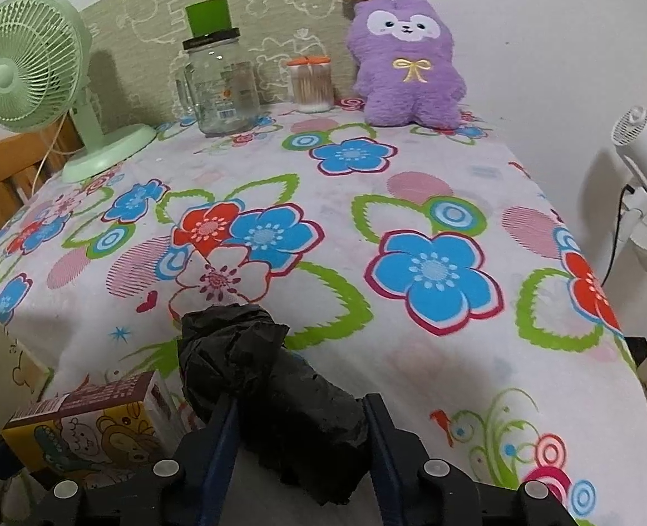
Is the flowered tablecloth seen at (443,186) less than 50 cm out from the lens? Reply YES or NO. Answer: YES
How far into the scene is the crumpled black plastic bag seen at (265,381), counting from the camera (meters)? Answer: Around 0.104 m
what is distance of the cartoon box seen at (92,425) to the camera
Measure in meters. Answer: Around 0.082 m
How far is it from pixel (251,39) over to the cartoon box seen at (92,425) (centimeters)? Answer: Around 53.8 cm
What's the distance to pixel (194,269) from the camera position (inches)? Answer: Around 8.3 in
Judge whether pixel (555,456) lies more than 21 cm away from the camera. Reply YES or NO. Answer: NO
